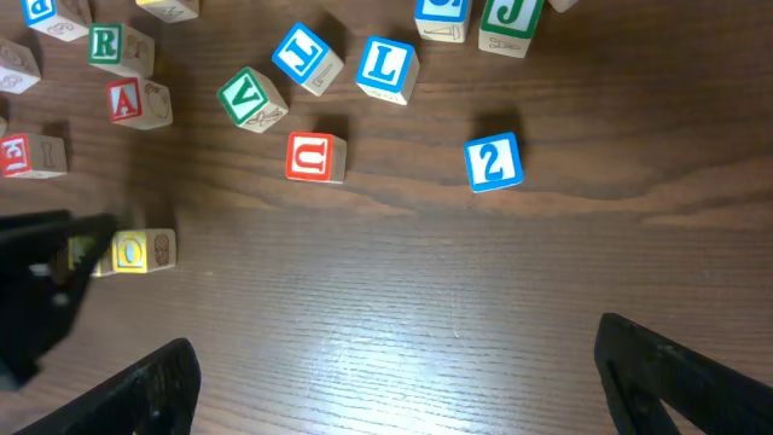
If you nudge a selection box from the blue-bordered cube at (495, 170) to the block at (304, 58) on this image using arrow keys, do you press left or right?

left

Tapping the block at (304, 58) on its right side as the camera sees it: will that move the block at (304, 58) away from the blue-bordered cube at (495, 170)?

yes

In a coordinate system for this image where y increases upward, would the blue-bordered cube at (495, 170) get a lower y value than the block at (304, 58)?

yes

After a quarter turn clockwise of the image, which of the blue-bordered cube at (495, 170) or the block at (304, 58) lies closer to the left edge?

the blue-bordered cube

